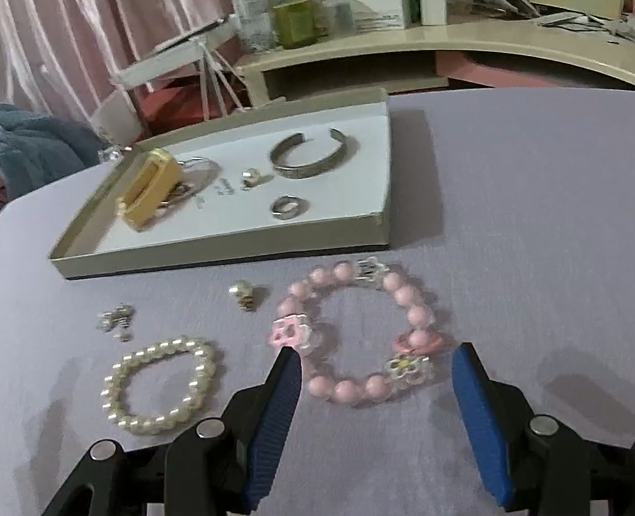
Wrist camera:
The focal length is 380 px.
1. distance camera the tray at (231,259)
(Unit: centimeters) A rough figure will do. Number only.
25
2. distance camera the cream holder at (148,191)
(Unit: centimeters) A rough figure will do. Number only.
30
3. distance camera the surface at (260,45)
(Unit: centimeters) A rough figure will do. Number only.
67
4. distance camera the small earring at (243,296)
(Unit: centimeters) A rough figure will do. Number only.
22
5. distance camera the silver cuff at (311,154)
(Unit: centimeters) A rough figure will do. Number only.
32
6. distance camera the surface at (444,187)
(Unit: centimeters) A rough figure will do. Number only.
25
